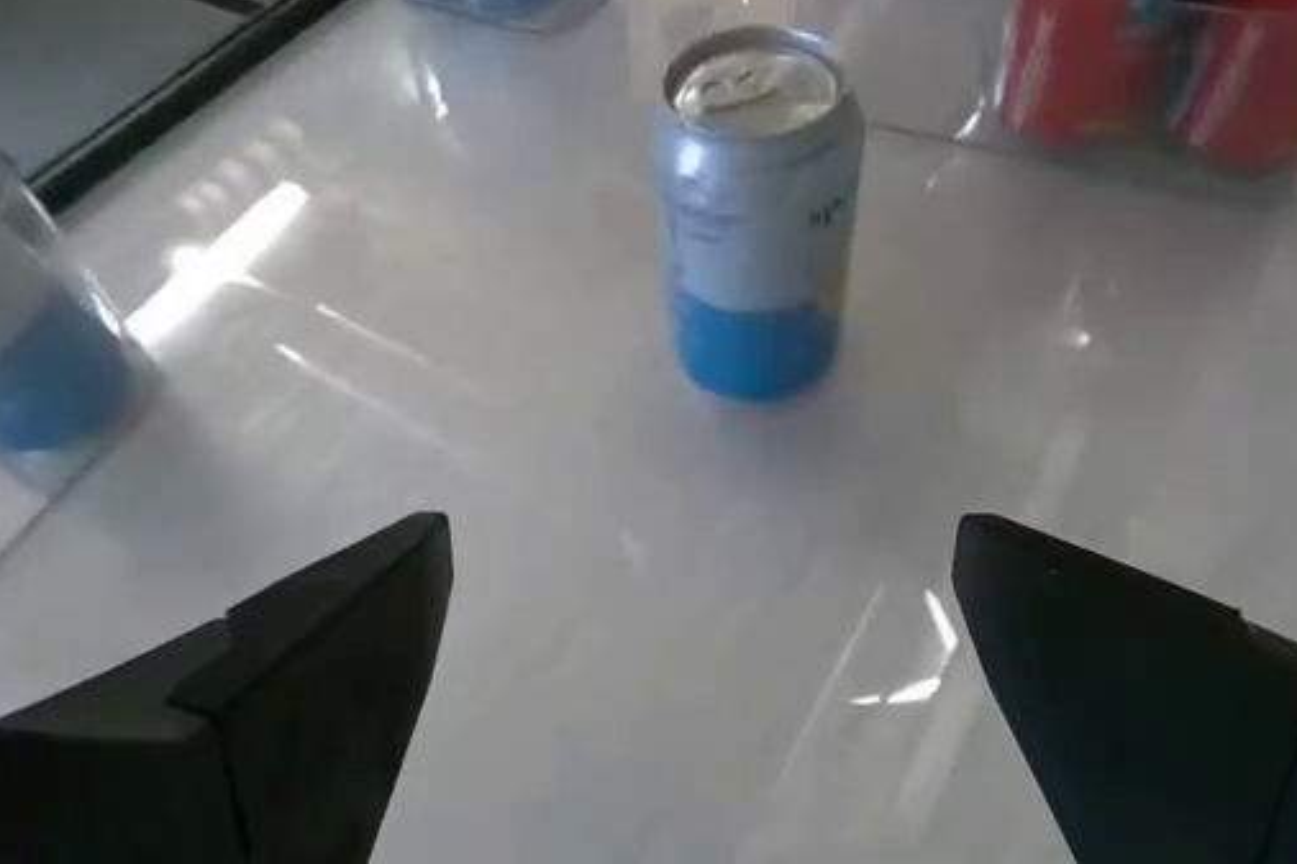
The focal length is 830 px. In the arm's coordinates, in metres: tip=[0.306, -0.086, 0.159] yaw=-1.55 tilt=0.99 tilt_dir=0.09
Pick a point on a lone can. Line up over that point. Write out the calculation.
Lone can: pixel (760, 211)
Spot straight below the gripper: (737, 815)
Gap right in the picture ≈ 0.019 m
Gap up in the picture ≈ 0.149 m
Picture right, in the arm's axes = (cos(yaw), sin(yaw)) = (cos(-1.55), sin(-1.55)) = (0.021, -1.000)
Picture up, in the arm's axes = (-sin(yaw), cos(yaw)) = (1.000, 0.021)
Move = gap right × picture right + gap up × picture up = 0.019 × (0.021, -1.000) + 0.149 × (1.000, 0.021) = (0.149, -0.016) m
Goal = tip + move = (0.306, -0.086) + (0.149, -0.016) = (0.455, -0.102) m
Length of the move = √(0.149² + (-0.016)²) = 0.150 m
Lined up before the move (within 0.02 m)? 0.150 ≥ 0.02, so no
